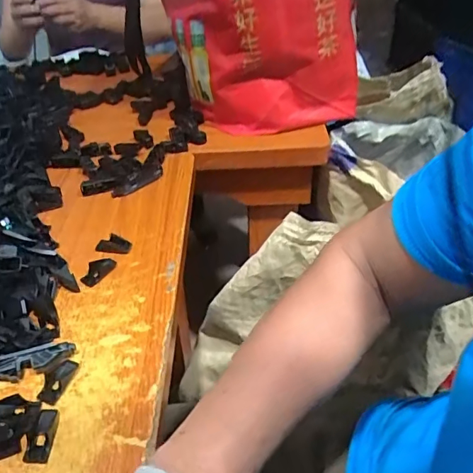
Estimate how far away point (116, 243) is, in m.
0.535
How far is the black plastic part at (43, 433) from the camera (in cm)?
36.7
